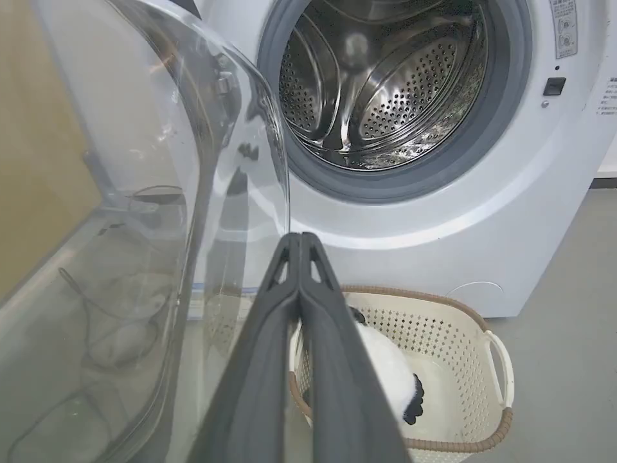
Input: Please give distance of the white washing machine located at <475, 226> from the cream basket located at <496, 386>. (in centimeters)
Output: 23.1 centimeters
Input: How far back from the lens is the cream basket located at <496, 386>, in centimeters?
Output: 42.7 centimeters
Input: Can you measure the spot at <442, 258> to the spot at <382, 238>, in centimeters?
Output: 11.0 centimeters
